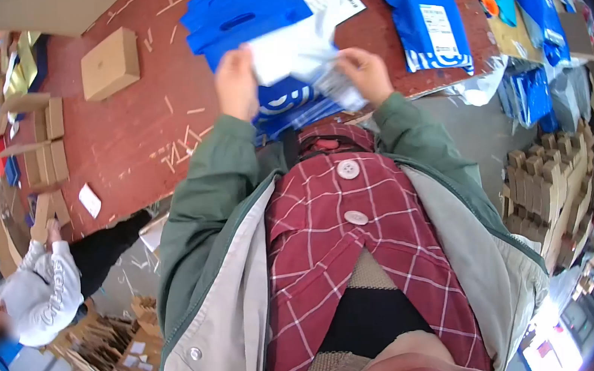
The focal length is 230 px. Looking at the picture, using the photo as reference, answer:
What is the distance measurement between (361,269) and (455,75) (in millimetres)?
592

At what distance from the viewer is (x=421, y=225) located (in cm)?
19.1

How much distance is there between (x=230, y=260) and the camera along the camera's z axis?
18.3 cm

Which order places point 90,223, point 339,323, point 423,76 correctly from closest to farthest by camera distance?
1. point 339,323
2. point 423,76
3. point 90,223

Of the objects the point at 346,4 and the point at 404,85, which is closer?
the point at 346,4

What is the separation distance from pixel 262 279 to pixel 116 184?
0.685 meters

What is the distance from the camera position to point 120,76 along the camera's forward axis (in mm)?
404

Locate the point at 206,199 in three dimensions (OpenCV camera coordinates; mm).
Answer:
(-129, 21, 310)

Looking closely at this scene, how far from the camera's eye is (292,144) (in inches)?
16.58

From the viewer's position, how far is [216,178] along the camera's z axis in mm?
316

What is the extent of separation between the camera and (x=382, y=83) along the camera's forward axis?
33.1 cm

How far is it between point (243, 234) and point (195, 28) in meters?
0.515

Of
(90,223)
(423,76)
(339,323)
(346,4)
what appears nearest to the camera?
(339,323)

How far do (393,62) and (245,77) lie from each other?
37.4 cm

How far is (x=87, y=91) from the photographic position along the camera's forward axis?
1.377 ft

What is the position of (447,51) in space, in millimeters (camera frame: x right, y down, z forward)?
(363, -306, 386)

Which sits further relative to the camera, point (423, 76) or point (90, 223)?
point (90, 223)

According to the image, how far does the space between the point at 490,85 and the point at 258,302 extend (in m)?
1.460

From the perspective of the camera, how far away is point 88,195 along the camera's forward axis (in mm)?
571

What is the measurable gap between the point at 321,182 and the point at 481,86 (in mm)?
1306

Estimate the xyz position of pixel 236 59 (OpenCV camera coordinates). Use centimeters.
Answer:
(-8.9, -19.0, 30.1)

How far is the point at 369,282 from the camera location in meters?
0.168

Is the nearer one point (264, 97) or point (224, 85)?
point (224, 85)
